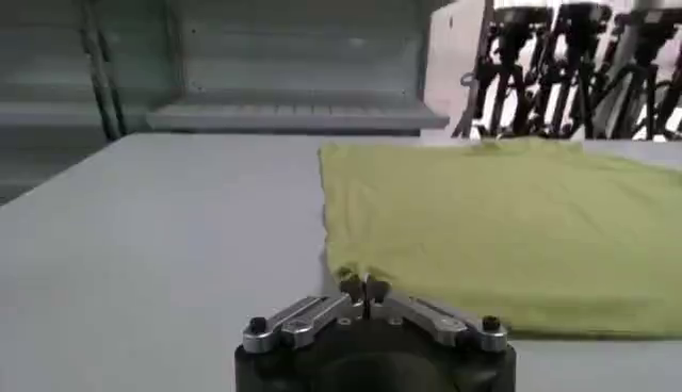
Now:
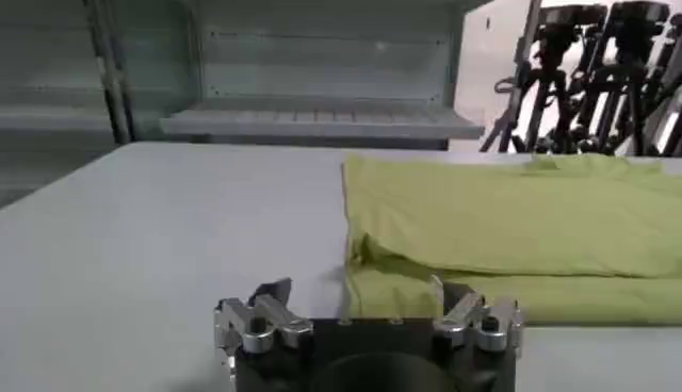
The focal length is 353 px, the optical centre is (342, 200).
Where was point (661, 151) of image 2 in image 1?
[608, 138]
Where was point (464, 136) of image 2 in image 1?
[432, 126]
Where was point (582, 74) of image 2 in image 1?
[535, 68]
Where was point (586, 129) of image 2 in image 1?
[542, 118]
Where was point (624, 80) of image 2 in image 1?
[574, 73]
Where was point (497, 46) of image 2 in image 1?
[459, 43]
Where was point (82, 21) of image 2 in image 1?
[62, 18]
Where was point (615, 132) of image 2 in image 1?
[569, 121]
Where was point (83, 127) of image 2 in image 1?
[72, 122]
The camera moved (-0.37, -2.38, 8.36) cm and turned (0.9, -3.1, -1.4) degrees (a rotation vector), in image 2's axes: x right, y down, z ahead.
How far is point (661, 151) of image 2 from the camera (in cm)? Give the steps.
Match in image 1: (608, 138)
Lens distortion: small
With the camera's turn undone = (608, 138) rotated by (-0.9, 3.1, 1.4) degrees = (640, 148)
Disparity in x = 640 - 661 = -21 px
Pixels from centre = 640 - 342 = 298 px
Depth = (focal length × move right - pixels from centre × move ahead) / disparity = (353 × (-0.37) - 298 × 8.36) / (-21) = (-130.61 - 2491.28) / (-21) = -2621.89 / (-21) = 124.9 cm
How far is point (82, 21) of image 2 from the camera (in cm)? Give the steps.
Match in image 1: (62, 18)
Lens distortion: small
With the camera's turn undone = (62, 18) rotated by (-0.9, 3.1, 1.4) degrees = (98, 26)
Disparity in x = 98 - 82 = 16 px
Pixels from centre = 98 - 342 = -244 px
Depth = (focal length × move right - pixels from centre × move ahead) / disparity = (353 × (-0.37) - (-244) × 8.36) / 16 = (-130.61 - (-2039.84)) / 16 = 1909.23 / 16 = 119.3 cm
